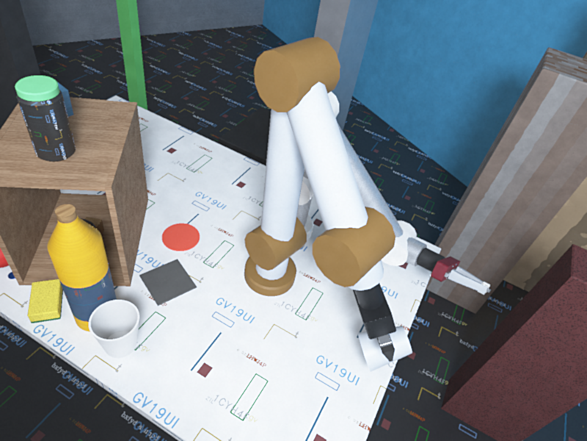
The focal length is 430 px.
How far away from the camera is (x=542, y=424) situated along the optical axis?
5.238 feet

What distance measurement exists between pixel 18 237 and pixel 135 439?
1035 millimetres

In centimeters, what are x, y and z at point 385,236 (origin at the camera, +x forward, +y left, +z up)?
(69.6, -15.1, -2.6)

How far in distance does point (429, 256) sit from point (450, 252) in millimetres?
1142

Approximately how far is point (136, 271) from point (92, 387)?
0.970m

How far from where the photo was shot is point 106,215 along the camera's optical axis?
3.630 feet

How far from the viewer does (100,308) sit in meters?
0.833

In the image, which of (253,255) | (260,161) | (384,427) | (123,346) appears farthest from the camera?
(260,161)

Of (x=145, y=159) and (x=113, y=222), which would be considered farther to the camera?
(x=145, y=159)

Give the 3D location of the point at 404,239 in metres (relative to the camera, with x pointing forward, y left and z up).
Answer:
(1.070, -0.279, -0.047)

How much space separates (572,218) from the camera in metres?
2.054

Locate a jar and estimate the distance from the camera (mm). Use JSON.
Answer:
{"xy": [45, 117], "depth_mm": 726}

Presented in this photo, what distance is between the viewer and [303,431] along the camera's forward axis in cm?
81.3

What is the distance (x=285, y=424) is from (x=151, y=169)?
822mm

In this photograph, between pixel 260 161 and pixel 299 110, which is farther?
pixel 260 161

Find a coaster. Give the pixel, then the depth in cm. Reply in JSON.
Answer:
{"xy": [180, 237], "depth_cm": 110.3}

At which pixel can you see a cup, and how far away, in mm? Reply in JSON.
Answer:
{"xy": [375, 351], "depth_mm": 845}

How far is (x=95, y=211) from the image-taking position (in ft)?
3.647

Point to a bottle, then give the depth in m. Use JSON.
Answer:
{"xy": [80, 264], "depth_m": 0.742}

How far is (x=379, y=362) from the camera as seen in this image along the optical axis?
2.786ft

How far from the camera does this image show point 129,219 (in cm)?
94.1
